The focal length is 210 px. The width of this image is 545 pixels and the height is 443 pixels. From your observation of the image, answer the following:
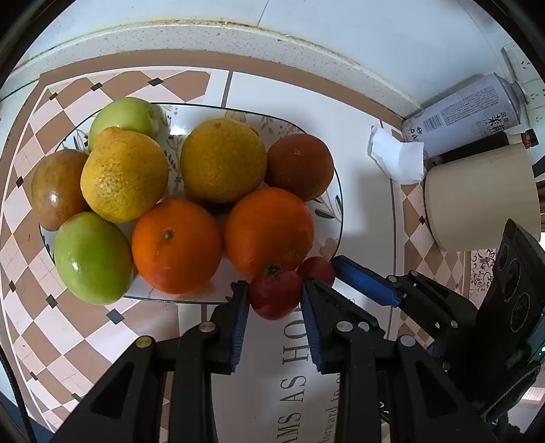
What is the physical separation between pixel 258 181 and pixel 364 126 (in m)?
0.207

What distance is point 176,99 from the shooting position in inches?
6.91

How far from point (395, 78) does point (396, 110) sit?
0.227ft

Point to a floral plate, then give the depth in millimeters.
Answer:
(335,189), 185 millimeters

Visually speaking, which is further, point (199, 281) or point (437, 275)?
point (437, 275)

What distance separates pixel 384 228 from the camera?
0.236 m

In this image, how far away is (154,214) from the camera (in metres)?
0.111

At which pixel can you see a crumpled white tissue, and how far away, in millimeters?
(398, 158), 248 millimeters

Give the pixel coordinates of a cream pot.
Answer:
(479, 199)

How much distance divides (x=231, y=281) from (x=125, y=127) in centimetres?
13.8

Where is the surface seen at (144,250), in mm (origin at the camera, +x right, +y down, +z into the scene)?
(-73, 16, 105)

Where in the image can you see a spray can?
(465, 112)

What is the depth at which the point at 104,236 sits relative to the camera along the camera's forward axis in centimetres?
9.0

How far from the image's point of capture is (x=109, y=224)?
0.319ft

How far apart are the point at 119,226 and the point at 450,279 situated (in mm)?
487

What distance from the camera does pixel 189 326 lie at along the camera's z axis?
154 millimetres

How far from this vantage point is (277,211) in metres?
0.124

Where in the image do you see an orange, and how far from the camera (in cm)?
(267, 229), 12.2 cm

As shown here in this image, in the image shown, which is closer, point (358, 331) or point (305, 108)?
point (358, 331)

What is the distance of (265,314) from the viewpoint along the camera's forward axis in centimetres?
10.8

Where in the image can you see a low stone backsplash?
(236, 34)

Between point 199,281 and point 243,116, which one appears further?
point 243,116

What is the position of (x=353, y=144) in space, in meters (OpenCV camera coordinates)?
(0.100, -0.096, 0.238)
